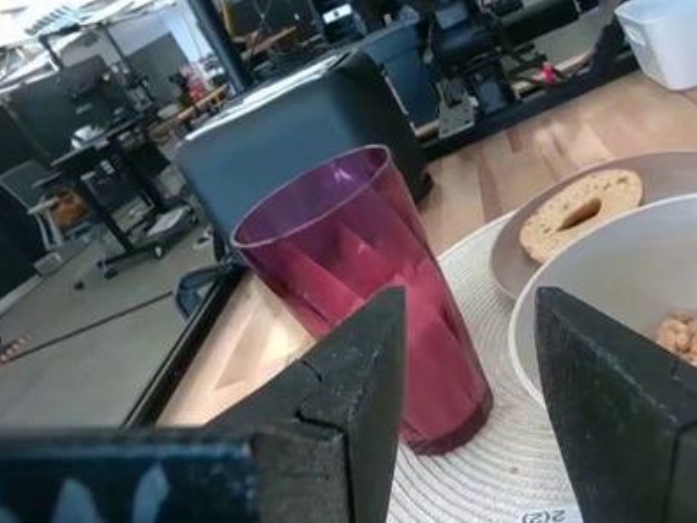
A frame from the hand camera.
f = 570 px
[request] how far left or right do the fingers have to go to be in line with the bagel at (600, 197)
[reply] 0.124m right
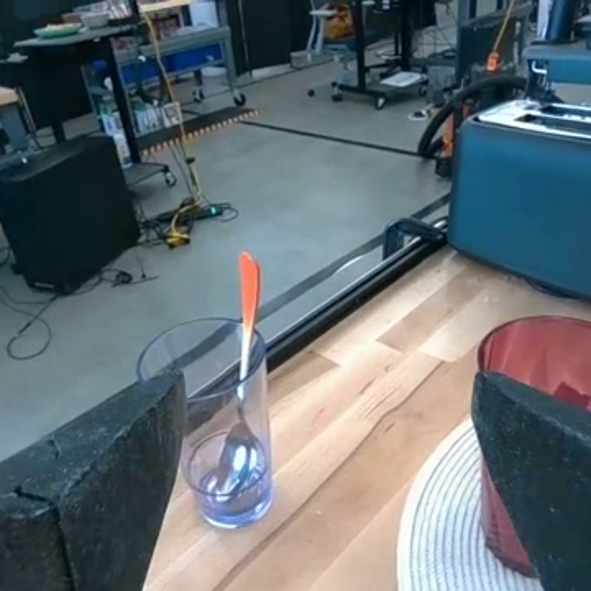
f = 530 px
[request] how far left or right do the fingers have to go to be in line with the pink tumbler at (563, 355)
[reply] 0.161m right
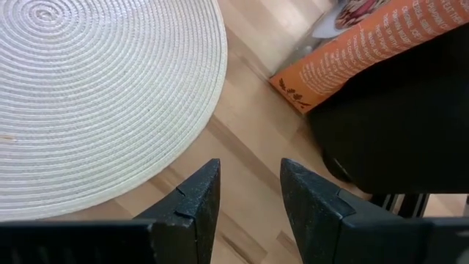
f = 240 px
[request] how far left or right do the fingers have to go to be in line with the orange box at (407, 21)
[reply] 0.102m right
